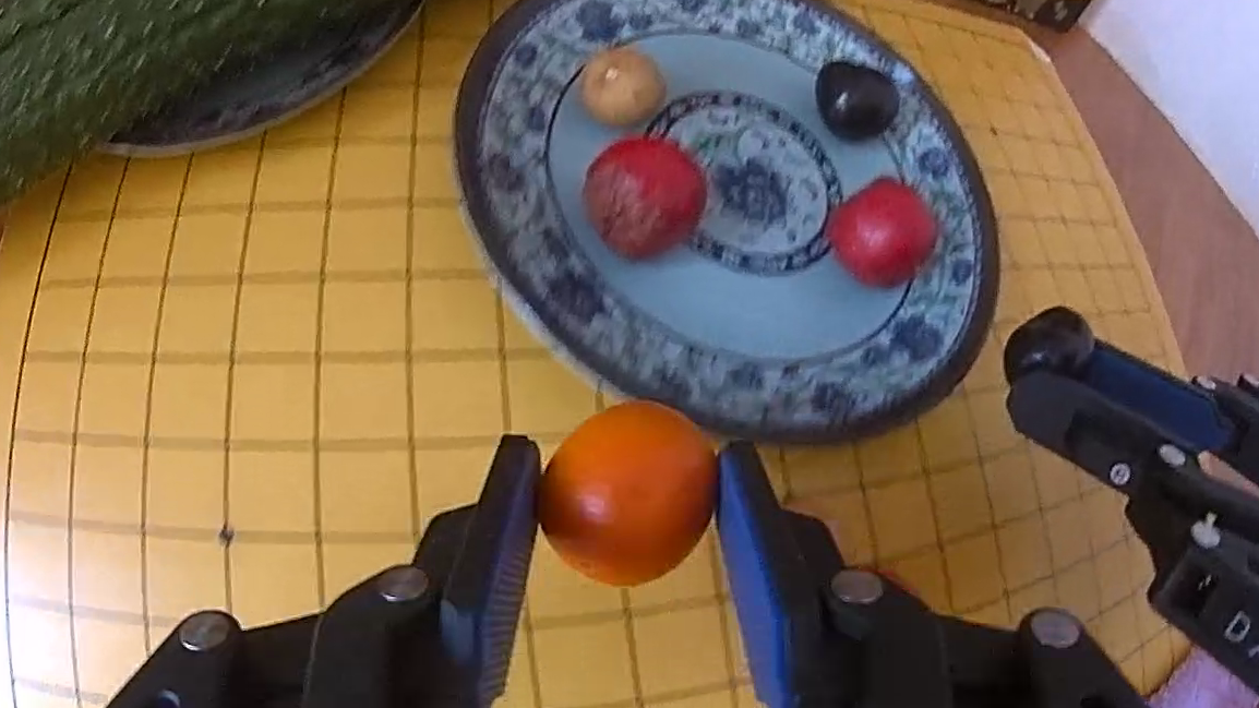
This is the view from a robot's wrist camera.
Moving the red fruit located at [639, 188] over to the large green cucumber requires a horizontal shift in the frame to the left.
Vertical direction in the photo, the large green cucumber to the red fruit located at [639, 188]: down.
